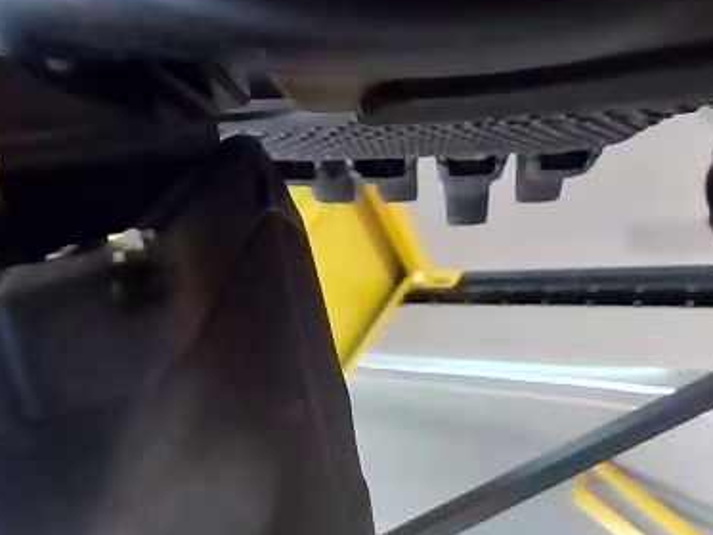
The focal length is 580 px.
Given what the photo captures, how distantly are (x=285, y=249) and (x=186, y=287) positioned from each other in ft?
0.054

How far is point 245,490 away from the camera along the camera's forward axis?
6.6 cm

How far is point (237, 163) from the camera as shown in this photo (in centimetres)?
6.8

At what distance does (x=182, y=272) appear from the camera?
0.188ft

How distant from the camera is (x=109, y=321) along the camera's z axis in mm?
53

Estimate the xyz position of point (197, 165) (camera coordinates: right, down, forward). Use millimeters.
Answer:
(-18, -11, 65)

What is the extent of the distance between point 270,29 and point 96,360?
0.034m

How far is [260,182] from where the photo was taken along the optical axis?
7.0 centimetres

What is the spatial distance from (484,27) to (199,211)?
0.109 feet

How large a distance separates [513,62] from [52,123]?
0.048 meters

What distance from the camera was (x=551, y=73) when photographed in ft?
0.203

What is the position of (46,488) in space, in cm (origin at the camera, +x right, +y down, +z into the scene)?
(-2.9, 2.1, 5.6)

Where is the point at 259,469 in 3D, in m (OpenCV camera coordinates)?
(-0.011, 0.023, 0.067)

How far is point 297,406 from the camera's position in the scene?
71 millimetres

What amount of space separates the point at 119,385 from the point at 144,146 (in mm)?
25

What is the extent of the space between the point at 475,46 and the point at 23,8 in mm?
41

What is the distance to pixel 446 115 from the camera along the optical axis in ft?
0.233

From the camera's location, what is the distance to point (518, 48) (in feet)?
0.176
